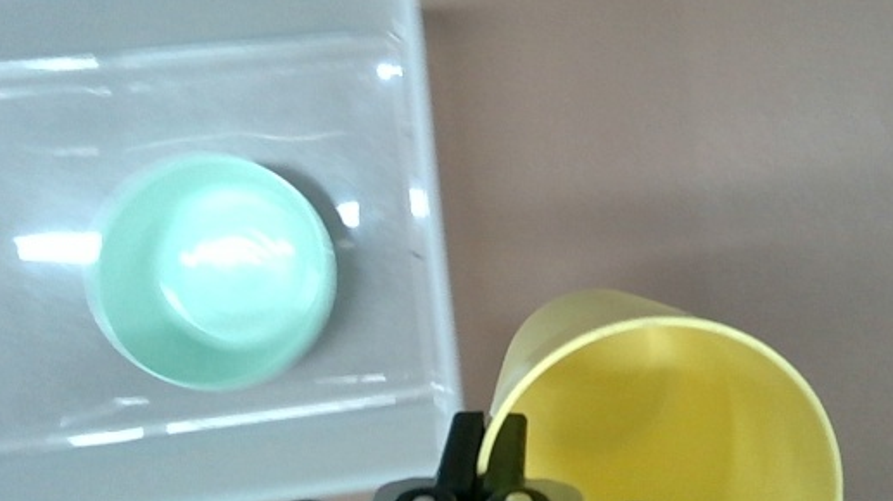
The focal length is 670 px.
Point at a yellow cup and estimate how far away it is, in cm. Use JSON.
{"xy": [652, 403], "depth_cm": 22.4}
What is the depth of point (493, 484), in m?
0.127
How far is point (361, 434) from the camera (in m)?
0.372
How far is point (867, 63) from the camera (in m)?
0.425
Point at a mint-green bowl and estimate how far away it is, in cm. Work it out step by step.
Pixel: (209, 287)
Edges: (190, 387), (238, 157)
Size in pixels = √((238 − 190)² + (387 − 157)²) = 235 px
Real size ≈ 12.4 cm
Depth = focal length × real size / size in pixels = 670 × 12.4 / 235 = 35.4 cm
